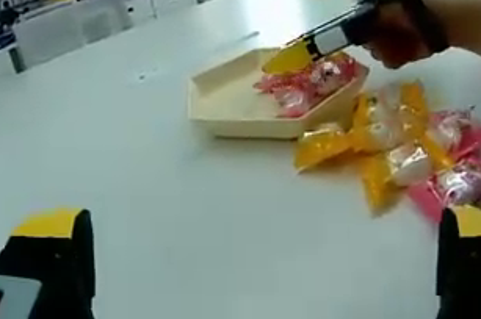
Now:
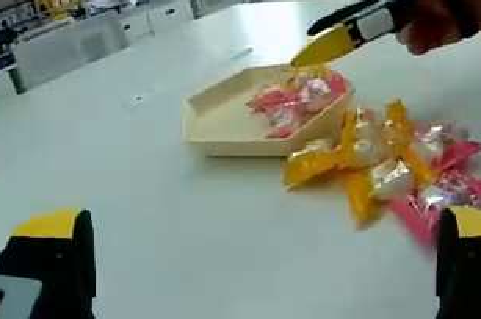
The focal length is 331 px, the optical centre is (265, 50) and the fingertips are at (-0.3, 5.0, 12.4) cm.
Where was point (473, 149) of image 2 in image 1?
out of view
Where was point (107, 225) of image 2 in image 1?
[107, 208]
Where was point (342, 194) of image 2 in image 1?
[354, 178]
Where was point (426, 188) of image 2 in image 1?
[446, 173]
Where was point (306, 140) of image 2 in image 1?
[317, 122]
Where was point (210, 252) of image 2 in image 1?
[216, 236]
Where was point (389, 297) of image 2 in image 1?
[400, 287]
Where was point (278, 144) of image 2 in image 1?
[288, 124]
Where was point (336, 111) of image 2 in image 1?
[347, 95]
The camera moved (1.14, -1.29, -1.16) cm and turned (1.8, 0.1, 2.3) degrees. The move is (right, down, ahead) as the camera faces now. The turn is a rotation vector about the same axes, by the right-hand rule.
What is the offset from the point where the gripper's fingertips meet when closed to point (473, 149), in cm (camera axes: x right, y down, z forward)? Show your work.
In image 1: out of view, so can't triangulate
Depth by eye ≈ 21.7 cm
Right of the camera ≈ 16.6 cm
Down from the camera ≈ 7.9 cm
From the fingertips = (right, down, depth) − fingertips = (16.6, 7.9, 21.7) − (-0.3, 5.0, 12.4) = (16.9, 2.9, 9.3) cm
Would closing now pinch that exact spot? no
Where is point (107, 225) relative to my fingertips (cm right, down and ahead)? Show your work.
In image 1: (107, 208)
Lens distortion: too large to triangulate
Depth by eye ≈ 25.7 cm
Right of the camera ≈ -15.1 cm
Down from the camera ≈ 16.8 cm
From the fingertips = (right, down, depth) − fingertips = (-15.1, 16.8, 25.7) − (-0.3, 5.0, 12.4) = (-14.8, 11.8, 13.3) cm
Would closing now pinch that exact spot? no
